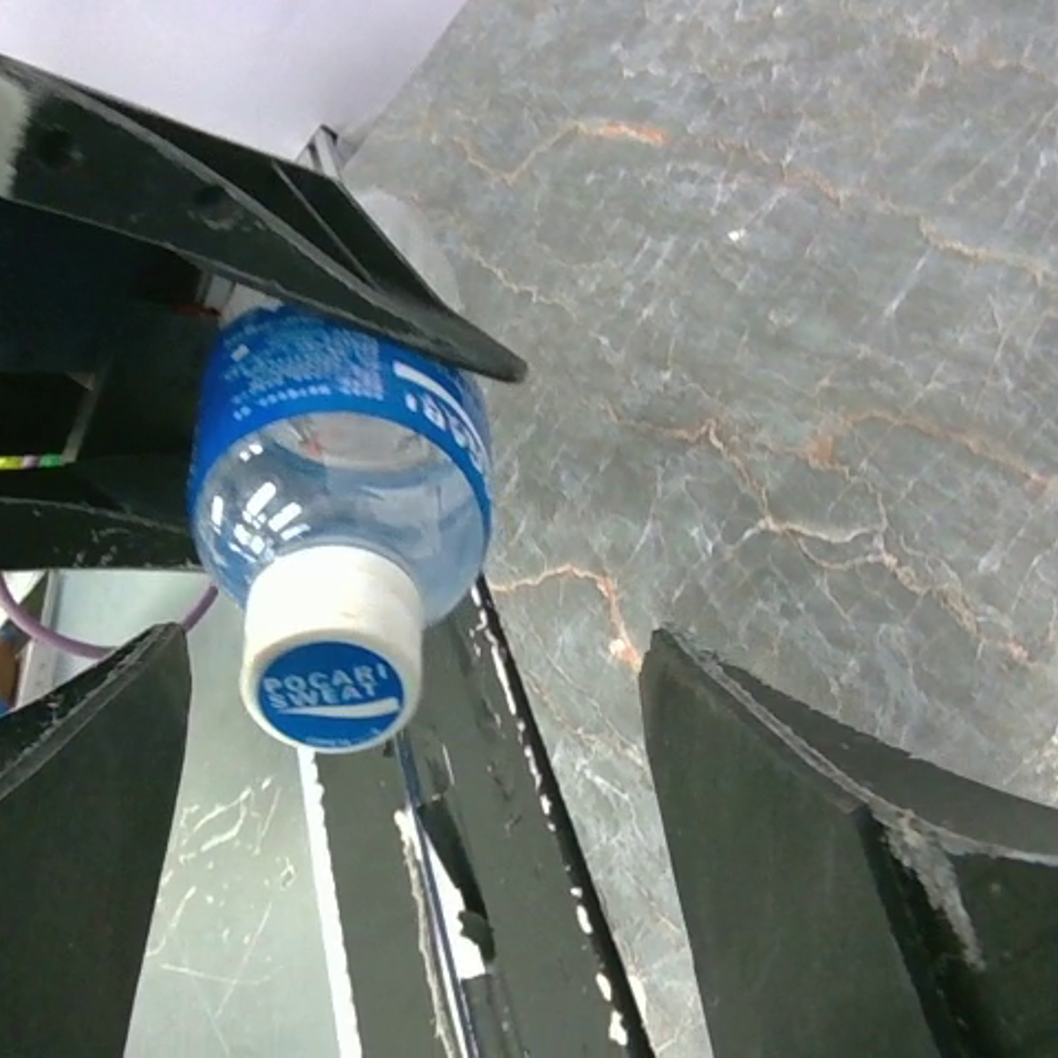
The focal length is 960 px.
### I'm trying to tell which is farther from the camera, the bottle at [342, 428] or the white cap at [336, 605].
The bottle

